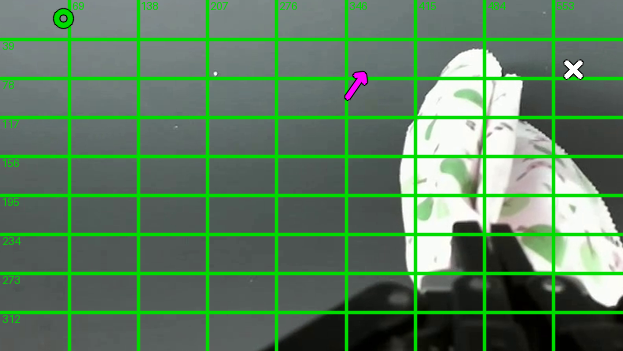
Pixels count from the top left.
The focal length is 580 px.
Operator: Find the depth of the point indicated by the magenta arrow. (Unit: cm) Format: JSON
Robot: {"value_cm": 37.9}
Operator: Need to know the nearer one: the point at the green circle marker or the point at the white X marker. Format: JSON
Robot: {"value": "point at the white X marker"}
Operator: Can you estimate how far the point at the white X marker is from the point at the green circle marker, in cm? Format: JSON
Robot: {"value_cm": 35.6}
